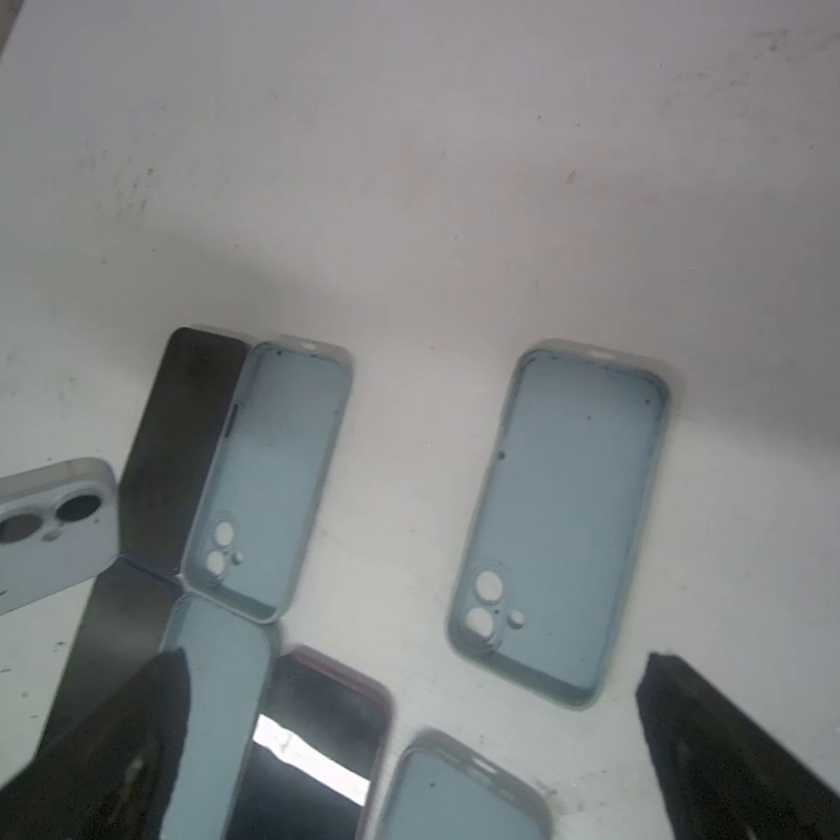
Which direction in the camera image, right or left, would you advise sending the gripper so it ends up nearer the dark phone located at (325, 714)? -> left
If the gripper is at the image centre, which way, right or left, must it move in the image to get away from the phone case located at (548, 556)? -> left
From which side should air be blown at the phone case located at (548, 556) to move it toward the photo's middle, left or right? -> right
